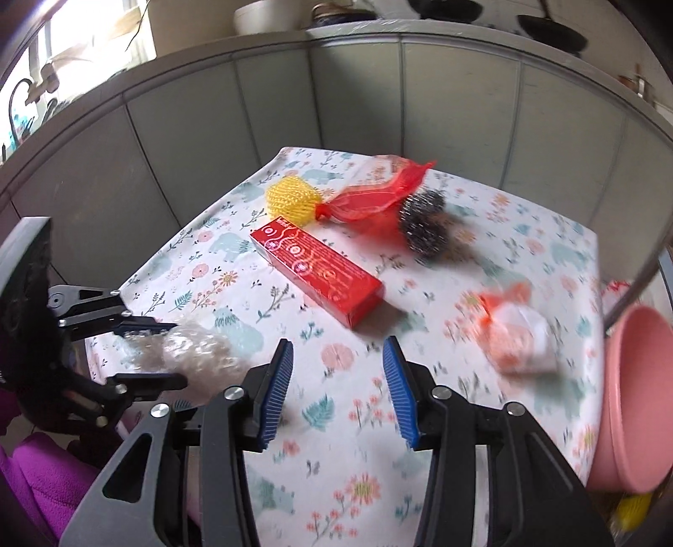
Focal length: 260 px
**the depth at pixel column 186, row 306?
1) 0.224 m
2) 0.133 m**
1) 0.224 m

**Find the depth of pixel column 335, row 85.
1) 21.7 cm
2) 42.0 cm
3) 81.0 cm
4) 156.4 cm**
3) 81.0 cm

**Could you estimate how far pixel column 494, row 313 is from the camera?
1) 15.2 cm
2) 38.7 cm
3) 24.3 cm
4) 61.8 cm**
1) 15.2 cm

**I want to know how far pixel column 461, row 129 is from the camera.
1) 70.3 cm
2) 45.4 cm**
1) 70.3 cm

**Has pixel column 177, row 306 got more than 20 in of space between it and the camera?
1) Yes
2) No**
2) No

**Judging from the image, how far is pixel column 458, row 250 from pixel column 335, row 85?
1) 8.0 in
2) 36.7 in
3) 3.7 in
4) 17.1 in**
2) 36.7 in

